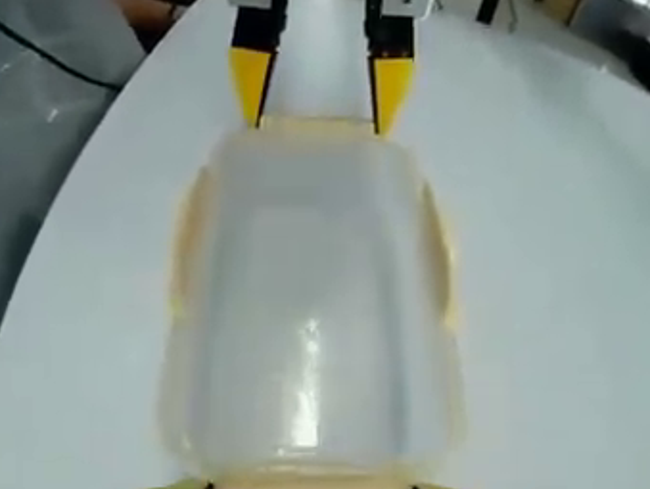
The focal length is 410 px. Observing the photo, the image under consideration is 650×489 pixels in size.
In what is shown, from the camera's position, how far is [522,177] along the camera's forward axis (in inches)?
13.18

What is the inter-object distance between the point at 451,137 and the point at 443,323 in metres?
0.20

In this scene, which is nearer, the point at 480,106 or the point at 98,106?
the point at 98,106

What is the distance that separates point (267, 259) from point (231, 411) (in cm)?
8.4

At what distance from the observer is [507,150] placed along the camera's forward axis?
358 millimetres

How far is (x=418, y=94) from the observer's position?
39.6 cm

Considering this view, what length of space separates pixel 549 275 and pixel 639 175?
29.3cm

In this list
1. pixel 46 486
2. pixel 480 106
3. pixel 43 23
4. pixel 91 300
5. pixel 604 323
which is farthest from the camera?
pixel 480 106

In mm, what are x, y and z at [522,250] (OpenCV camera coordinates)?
(147, 0, 279)

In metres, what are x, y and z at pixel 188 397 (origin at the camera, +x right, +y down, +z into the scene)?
(-0.067, 0.073, 0.180)

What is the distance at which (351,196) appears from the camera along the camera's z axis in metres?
0.25

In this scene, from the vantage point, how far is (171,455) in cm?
16.9

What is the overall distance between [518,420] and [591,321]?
4.27 inches

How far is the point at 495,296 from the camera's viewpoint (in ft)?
0.82

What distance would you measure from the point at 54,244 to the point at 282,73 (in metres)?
0.27

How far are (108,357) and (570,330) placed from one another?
29.5 cm

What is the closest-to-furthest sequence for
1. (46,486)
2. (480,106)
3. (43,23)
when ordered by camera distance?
(46,486) → (43,23) → (480,106)

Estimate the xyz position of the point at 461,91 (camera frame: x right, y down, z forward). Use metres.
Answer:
(0.152, -0.177, 0.419)

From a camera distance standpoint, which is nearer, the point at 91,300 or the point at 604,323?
the point at 91,300

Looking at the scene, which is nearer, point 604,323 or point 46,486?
point 46,486

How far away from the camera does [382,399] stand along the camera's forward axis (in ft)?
0.61

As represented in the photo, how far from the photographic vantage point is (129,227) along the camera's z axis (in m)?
0.25

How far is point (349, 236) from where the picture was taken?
0.23m
